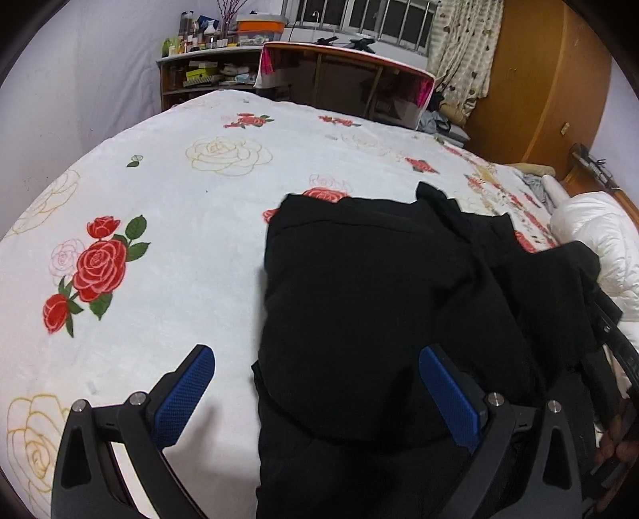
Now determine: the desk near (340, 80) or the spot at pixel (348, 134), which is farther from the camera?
The desk near (340, 80).

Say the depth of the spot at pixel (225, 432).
6.0 inches.

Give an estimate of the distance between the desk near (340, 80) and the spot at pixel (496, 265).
59.7 inches.

